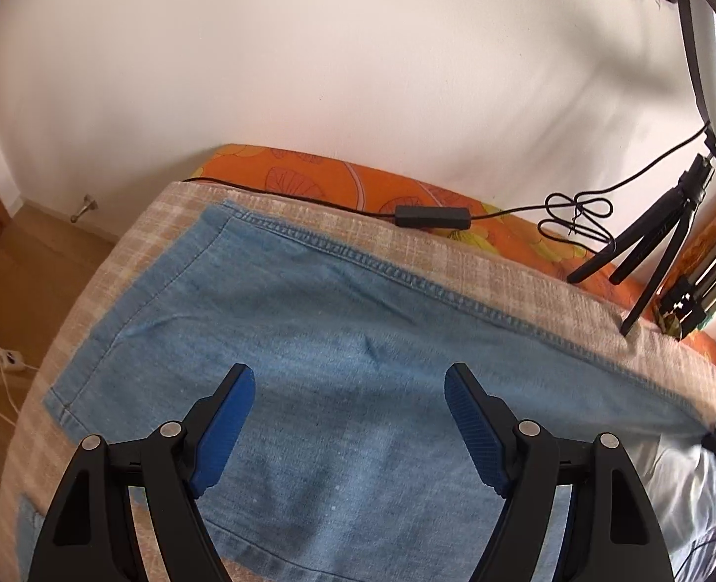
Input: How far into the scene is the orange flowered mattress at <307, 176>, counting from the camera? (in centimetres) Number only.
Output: 30.2
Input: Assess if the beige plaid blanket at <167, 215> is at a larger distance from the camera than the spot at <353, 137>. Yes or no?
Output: no
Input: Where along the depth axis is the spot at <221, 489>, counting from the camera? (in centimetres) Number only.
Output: 11.9
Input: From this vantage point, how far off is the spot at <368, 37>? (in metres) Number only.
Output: 0.220
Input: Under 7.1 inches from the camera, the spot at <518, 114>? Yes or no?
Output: no
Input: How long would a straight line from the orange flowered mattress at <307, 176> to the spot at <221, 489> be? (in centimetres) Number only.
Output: 28.8
